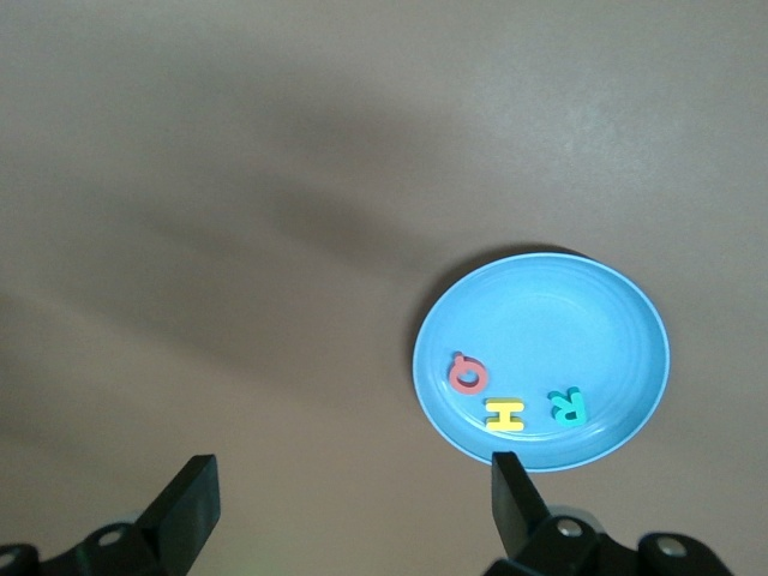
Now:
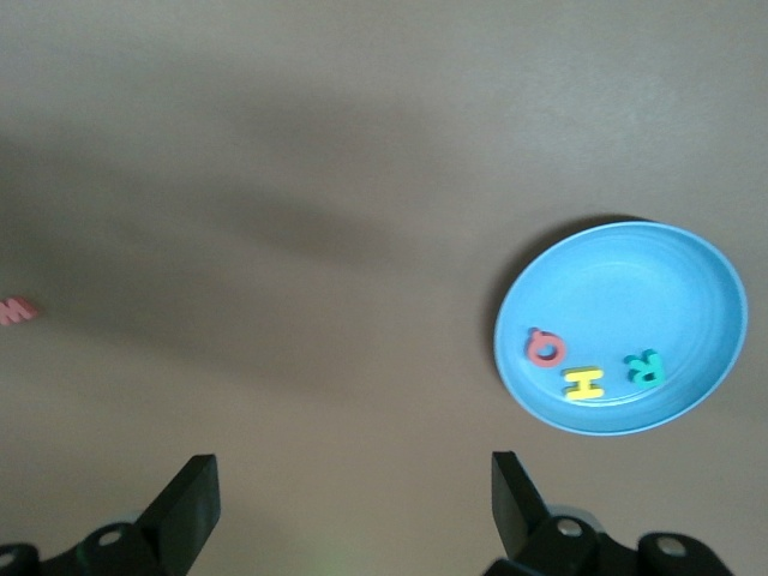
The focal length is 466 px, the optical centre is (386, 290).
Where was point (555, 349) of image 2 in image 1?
[477, 376]
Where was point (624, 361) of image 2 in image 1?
[547, 397]
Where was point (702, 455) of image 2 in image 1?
[621, 502]
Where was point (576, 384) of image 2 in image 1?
[497, 415]
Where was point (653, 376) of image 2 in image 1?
[575, 415]
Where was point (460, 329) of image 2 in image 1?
[383, 344]
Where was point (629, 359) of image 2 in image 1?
[552, 395]
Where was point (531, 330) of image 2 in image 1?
[454, 354]
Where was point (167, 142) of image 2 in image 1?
[100, 116]
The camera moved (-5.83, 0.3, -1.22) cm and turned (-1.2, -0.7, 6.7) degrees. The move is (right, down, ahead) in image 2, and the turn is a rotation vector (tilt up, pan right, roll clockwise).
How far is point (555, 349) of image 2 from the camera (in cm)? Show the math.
In image 1: (477, 376)
Lens distortion: small
Corrected for the turn = (477, 376) rotated by (1.2, 0.7, -6.7) degrees = (491, 355)
Disparity in x = 491 - 555 = -64 px
Pixels from centre = 491 - 386 = 105 px
Depth = (focal length × move right - pixels from centre × move ahead) / disparity = (466 × (-5.83) - 105 × (-1.22)) / (-64) = (-2716.78 - (-128.1)) / (-64) = -2588.68 / (-64) = 40.4 cm
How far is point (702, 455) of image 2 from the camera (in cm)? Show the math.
In image 1: (621, 502)
Lens distortion: small
Corrected for the turn = (621, 502) rotated by (1.2, 0.7, -6.7) degrees = (649, 463)
Disparity in x = 649 - 702 = -53 px
Pixels from centre = 649 - 386 = 263 px
Depth = (focal length × move right - pixels from centre × move ahead) / disparity = (466 × (-5.83) - 263 × (-1.22)) / (-53) = (-2716.78 - (-320.86)) / (-53) = -2395.92 / (-53) = 45.2 cm
